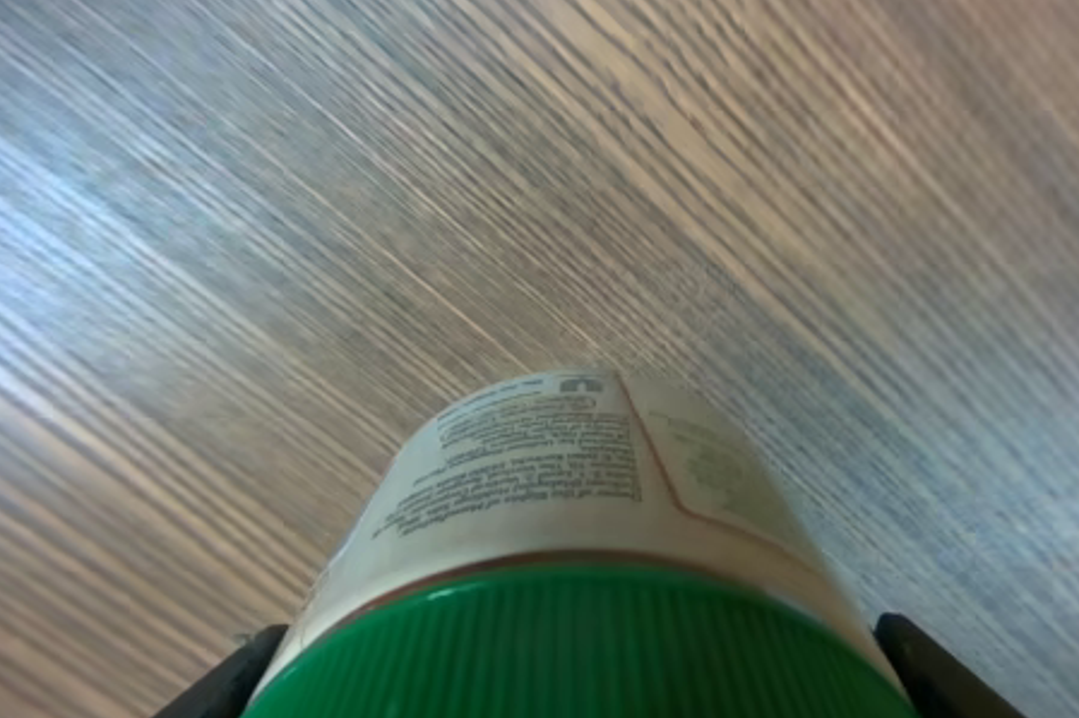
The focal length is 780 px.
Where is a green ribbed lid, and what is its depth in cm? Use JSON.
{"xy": [561, 690], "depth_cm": 5.8}
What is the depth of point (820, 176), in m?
0.15
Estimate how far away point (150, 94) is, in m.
0.16
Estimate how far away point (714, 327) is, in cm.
16.9
